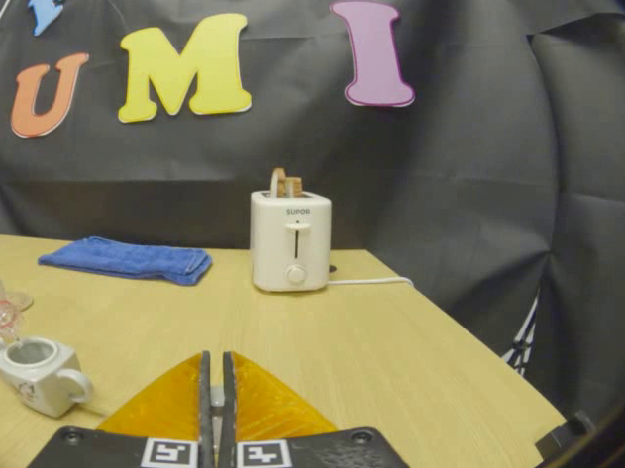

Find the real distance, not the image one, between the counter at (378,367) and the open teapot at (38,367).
Looks like 306mm.

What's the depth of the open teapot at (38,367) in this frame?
Depth: 140mm.

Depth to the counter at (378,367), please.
303mm from the camera.

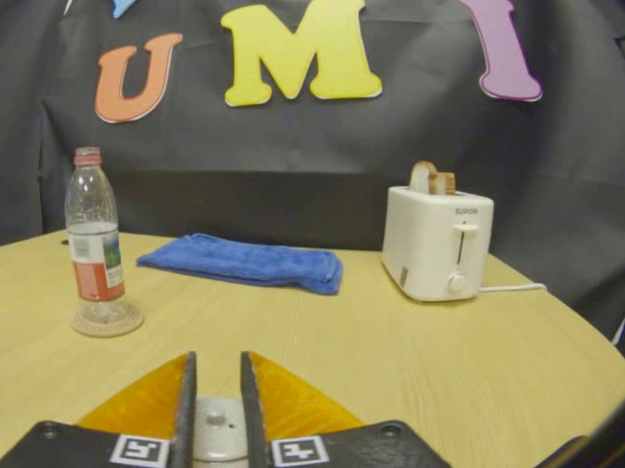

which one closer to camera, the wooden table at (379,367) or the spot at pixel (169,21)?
the wooden table at (379,367)

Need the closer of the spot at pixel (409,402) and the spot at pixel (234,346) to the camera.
The spot at pixel (409,402) sits closer.

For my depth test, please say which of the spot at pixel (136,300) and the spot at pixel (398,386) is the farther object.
The spot at pixel (136,300) is the farther one.

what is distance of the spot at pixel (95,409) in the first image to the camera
The depth is 178mm.

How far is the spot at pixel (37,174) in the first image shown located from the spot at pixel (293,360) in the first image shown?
Best guess: 898mm.

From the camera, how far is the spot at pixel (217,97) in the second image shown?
It's about 673mm away.

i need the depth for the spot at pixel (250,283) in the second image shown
484mm or so.

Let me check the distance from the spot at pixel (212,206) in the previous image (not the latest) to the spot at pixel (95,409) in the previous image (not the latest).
That's roughly 581mm.

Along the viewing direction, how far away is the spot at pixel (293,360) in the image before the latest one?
The camera is 315mm from the spot at pixel (293,360) in the image before the latest one.

